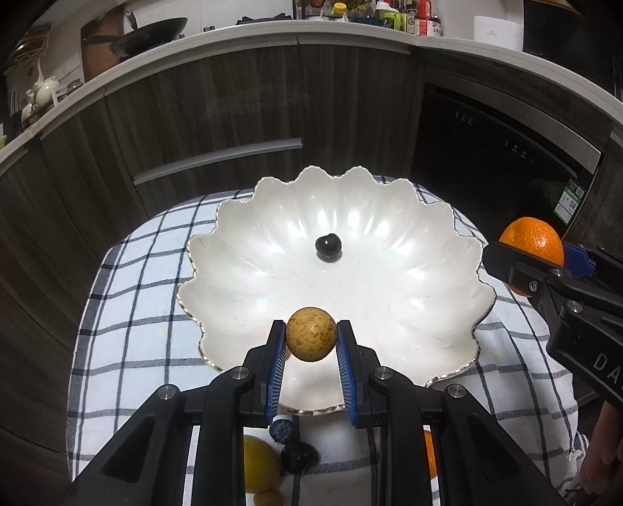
distance from camera to the spot at [349, 274], in centimeters? Digits only.
Answer: 26.1
Find out if the spot at [467, 357] is farther than 20 cm from the camera
Return a boolean.
Answer: false
depth from camera for the spot at [136, 232]
[centimeters] Digits only.
Answer: 32.8
Say whether the spot at [143, 232] is located less than 70 cm from the camera that shot this. Return a boolean.
Answer: true
So how far is the spot at [349, 274] from the spot at [150, 391], in centimeters? Digits only.
Answer: 24.1
From where the camera stands, is the spot at [514, 278] or the spot at [150, 391] closer?
Answer: spot at [514, 278]
The spot at [110, 348] is how far from the camera, in centimeters? Digits only.
Answer: 19.2
How far would I have to move to get from the spot at [143, 232] to the spot at [514, 278] in a straight line, in centimeters? Digits only.
Answer: 44.1
